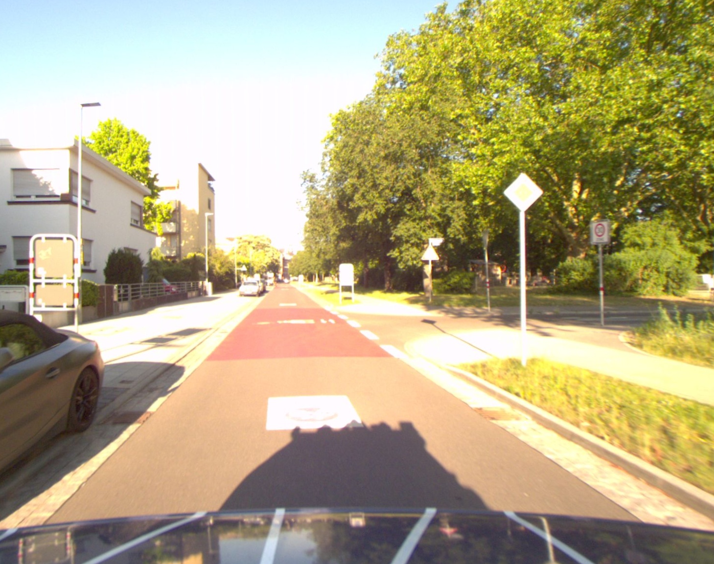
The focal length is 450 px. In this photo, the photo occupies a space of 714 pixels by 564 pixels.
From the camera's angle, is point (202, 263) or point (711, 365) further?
point (202, 263)

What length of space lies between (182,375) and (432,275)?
26341 mm

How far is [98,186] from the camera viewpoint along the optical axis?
21261 mm

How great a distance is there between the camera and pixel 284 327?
47.1 feet

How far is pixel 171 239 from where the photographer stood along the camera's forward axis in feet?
164

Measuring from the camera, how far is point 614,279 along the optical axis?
26329 mm

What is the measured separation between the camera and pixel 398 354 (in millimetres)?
9135

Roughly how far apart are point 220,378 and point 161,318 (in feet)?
34.2

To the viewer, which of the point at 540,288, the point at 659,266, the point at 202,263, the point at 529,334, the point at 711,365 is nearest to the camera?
the point at 711,365

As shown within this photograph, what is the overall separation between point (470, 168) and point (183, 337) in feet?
50.2

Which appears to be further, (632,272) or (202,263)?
(202,263)

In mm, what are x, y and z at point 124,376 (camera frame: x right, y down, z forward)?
(-4053, 1639, 7137)

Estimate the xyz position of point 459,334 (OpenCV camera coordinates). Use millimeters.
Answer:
(2449, 1319, 11823)

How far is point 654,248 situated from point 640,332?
17004mm

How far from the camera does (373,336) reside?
37.6 ft

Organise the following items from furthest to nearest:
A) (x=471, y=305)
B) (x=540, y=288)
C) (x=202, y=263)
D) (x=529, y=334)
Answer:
(x=202, y=263) > (x=540, y=288) > (x=471, y=305) > (x=529, y=334)

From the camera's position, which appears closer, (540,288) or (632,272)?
(632,272)

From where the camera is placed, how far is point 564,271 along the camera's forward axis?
28.3 metres

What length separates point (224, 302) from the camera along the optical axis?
2835 centimetres

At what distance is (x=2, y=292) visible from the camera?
10.6 metres

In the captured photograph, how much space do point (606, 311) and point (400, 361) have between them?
1297 centimetres

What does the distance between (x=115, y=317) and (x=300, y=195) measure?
1444 cm

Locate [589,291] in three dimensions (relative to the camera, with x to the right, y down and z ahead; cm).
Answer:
(1216, 51, 2665)
